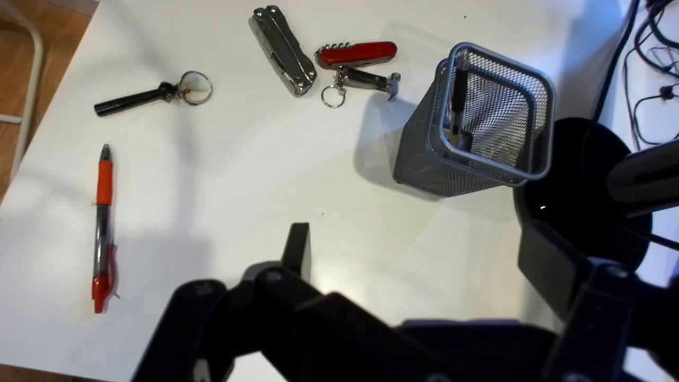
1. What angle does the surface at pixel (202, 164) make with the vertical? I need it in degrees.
90
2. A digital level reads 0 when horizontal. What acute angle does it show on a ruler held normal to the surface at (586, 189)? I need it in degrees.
83
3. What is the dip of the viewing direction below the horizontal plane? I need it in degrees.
72
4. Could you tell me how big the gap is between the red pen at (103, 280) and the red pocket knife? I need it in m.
0.219
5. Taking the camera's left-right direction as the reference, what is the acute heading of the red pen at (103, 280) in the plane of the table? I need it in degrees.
84
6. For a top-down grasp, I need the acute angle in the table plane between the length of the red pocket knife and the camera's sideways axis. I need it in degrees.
16
